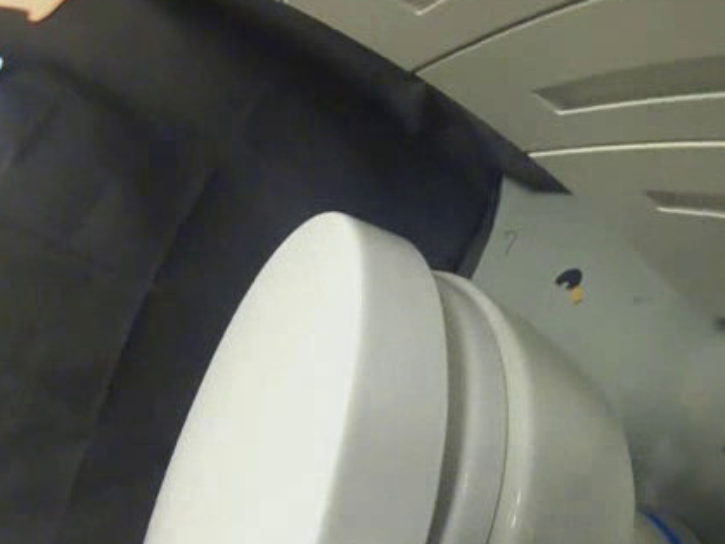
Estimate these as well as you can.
If you measured straight from point 701,260 to point 488,278 with a ruler, what would you get? Use inches.
=> 20.6
If you measured straight from point 583,304 to point 677,397 with a ruler, what would you get? Use inches.
=> 8.6
If you measured straight from point 705,196 to point 128,115 with a ruler, what would you get? Use inches.
=> 37.2
What's the difference between how far point 97,250 is and how far point 677,397 is from the camera? Use inches.
=> 16.8
From where this photo was taken, how far away is point 701,260? Use inches.
=> 15.2
Tell me how far into the scene point 705,196 sits, measured from the camera. Use inches.
=> 12.0
How much distance separates the camera from point 128,115? Use inches.
=> 37.6
Give the depth of point 583,304 relative to the camera. Use inches.
=> 27.4
